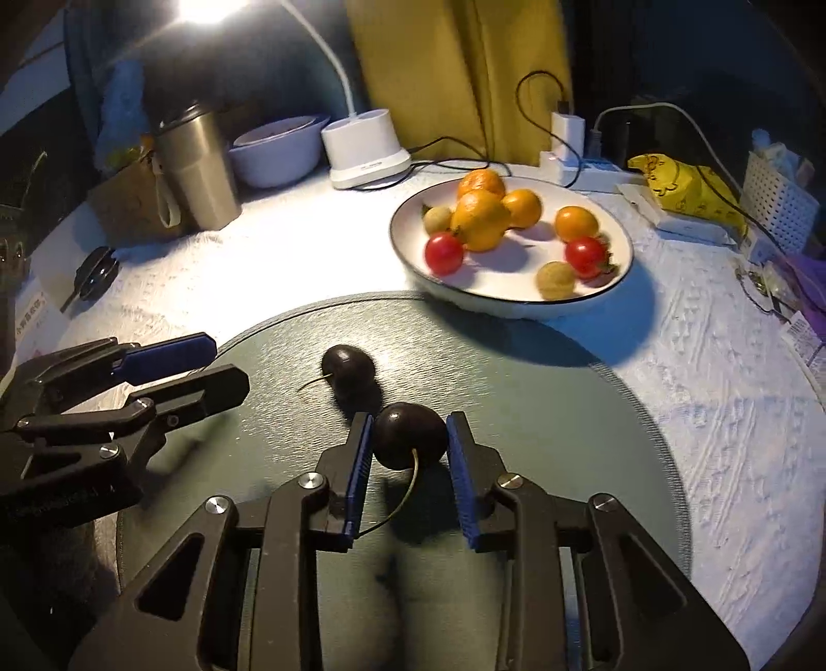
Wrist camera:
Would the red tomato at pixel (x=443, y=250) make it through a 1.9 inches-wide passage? Yep.
